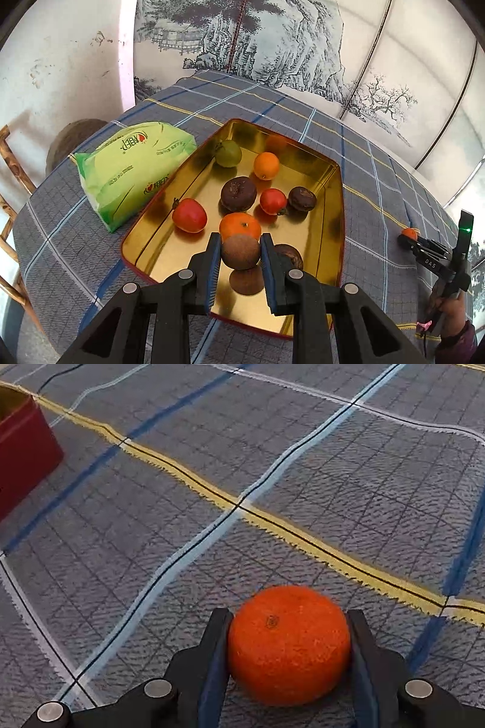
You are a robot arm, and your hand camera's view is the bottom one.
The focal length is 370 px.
The orange tangerine @ (289, 645) — how wide is it in reality in centimetres? 4 cm.
From the camera, how far is the orange tangerine @ (289, 645) in centimetres? 10 cm.
The orange tangerine @ (289, 645) is how far from the checked tablecloth @ (404, 477) in centimetres? 11 cm.
